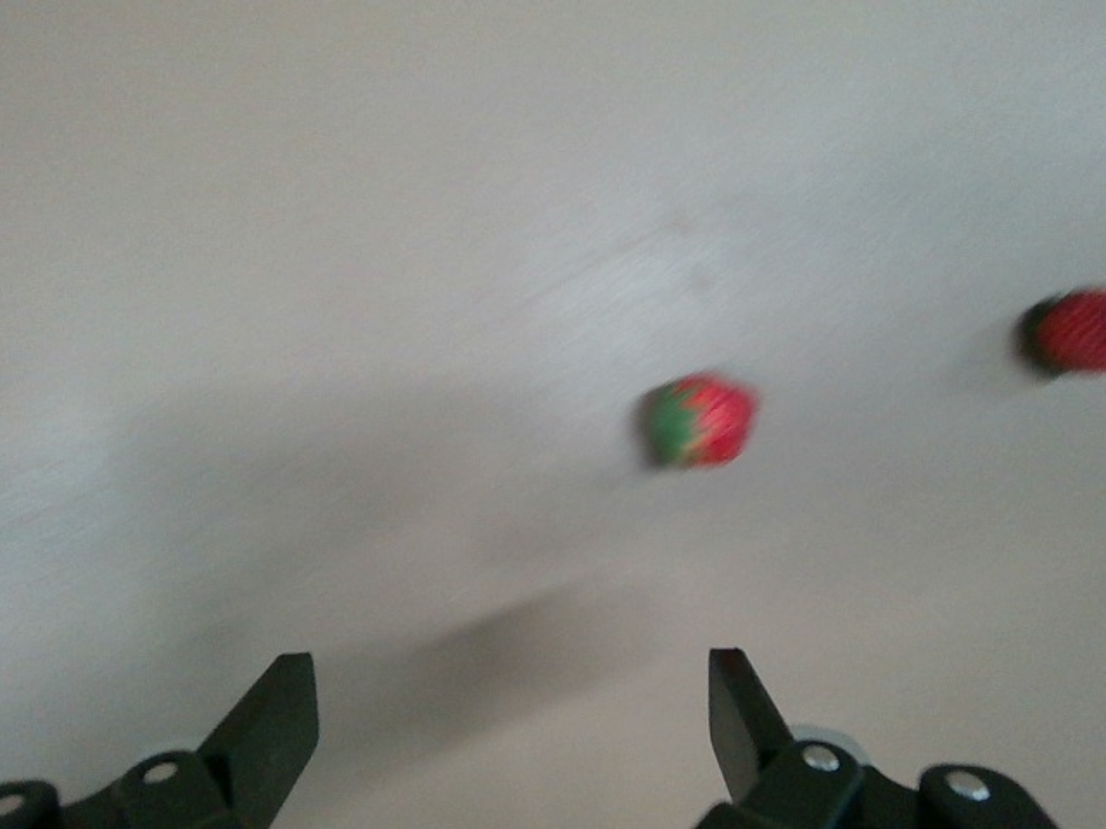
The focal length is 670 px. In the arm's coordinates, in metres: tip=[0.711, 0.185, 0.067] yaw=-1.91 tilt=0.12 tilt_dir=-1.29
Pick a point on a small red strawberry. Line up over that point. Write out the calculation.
Small red strawberry: pixel (1061, 332)
Spot straight below the gripper: (505, 582)
Gap right in the image: about 0.203 m
Gap up in the image: about 0.085 m
Image right, in the arm's axes = (cos(yaw), sin(yaw)) = (cos(-1.91), sin(-1.91)) = (-0.333, -0.943)
Image up, in the arm's axes = (-sin(yaw), cos(yaw)) = (0.943, -0.333)
Move = gap right * image right + gap up * image up = 0.203 * (-0.333, -0.943) + 0.085 * (0.943, -0.333) = (0.013, -0.220) m
Target = tip + move = (0.711, 0.185) + (0.013, -0.220) = (0.724, -0.035) m
Length of the move = sqrt(0.013^2 + (-0.220)^2) = 0.220 m
Lined up to begin with (within 0.02 m)? 0.220 >= 0.02, so no
